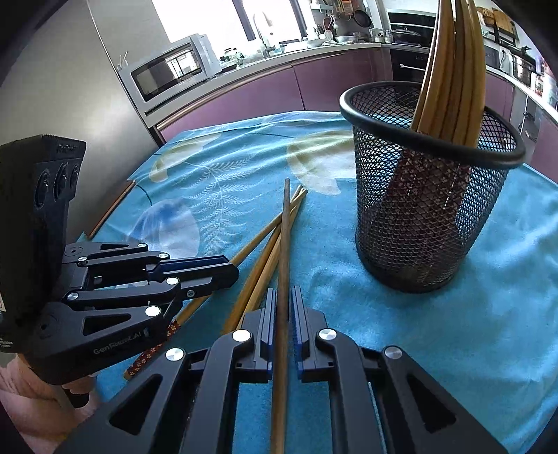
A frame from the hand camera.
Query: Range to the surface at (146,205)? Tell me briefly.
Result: It's roughly 10.7 inches from the lens.
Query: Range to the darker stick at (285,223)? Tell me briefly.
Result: It's roughly 6.2 inches from the lens.
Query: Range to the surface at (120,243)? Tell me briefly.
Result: It's roughly 5.4 inches from the lens.
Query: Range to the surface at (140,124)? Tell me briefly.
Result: It's roughly 17.5 inches from the lens.
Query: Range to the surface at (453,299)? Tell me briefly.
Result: It's roughly 3.8 inches from the lens.
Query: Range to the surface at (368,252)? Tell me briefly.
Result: It's roughly 4.8 inches from the lens.
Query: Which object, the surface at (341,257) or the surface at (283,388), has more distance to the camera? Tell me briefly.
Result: It's the surface at (341,257).
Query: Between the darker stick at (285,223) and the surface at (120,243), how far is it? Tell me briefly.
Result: About 5.3 inches, straight-line.
